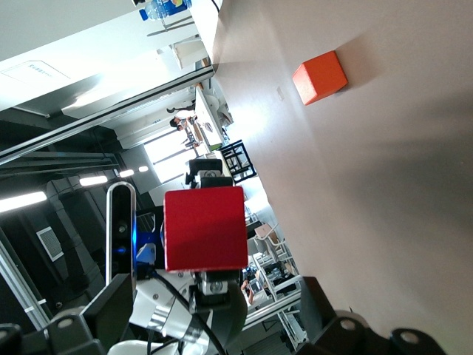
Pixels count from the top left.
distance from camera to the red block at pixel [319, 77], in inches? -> approximately 14.9 in
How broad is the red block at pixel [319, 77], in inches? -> approximately 2.5 in
